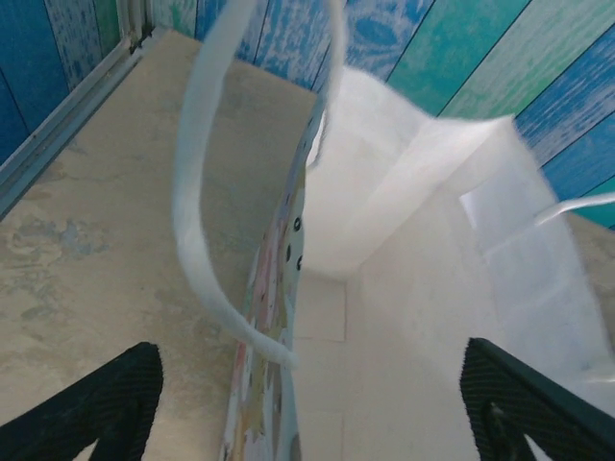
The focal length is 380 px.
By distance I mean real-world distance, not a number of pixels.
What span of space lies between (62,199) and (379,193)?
0.322 m

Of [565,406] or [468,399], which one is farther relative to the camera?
[468,399]

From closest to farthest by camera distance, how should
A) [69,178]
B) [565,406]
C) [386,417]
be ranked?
[565,406] < [386,417] < [69,178]

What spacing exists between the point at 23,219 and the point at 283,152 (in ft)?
0.960

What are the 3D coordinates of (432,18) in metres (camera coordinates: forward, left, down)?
(0.457, -0.152, -0.261)

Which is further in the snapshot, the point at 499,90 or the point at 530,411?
the point at 499,90

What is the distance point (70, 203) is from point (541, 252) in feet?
1.343

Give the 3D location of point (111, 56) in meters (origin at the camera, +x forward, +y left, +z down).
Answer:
(0.509, 0.270, -0.240)

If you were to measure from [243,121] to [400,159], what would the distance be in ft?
1.071

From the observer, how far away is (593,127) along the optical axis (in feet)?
1.691

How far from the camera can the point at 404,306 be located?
0.989ft

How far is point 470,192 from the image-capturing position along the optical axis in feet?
0.768

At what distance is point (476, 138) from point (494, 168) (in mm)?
23

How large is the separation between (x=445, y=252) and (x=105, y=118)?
403mm

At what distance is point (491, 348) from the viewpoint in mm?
84

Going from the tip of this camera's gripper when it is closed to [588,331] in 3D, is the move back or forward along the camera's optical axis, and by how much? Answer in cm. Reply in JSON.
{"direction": "forward", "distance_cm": 6.8}

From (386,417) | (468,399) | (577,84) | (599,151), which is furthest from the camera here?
(599,151)

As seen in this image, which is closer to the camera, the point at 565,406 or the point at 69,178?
the point at 565,406

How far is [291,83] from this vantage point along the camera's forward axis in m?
0.558

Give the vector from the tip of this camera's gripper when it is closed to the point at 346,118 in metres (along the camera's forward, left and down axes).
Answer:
(0.100, -0.019, -0.092)

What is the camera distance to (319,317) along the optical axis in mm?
402

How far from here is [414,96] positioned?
548 mm

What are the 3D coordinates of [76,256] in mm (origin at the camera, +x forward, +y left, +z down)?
(357, 223, 25)

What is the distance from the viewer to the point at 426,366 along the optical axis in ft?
0.866

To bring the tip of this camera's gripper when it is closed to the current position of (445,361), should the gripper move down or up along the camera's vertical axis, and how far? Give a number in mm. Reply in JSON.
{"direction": "down", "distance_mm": 53}

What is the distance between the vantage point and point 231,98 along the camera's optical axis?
0.508 meters

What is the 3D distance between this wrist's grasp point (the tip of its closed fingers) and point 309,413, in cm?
29.5
